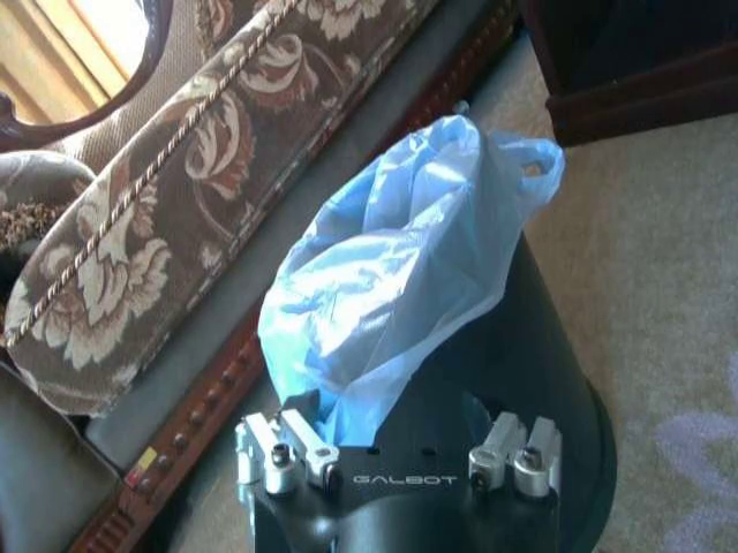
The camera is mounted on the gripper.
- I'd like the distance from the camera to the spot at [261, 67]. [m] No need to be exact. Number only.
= 0.68
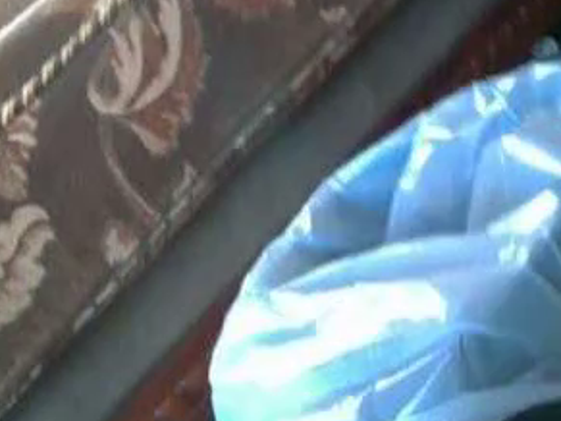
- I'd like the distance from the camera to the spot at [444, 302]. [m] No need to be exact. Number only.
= 0.23
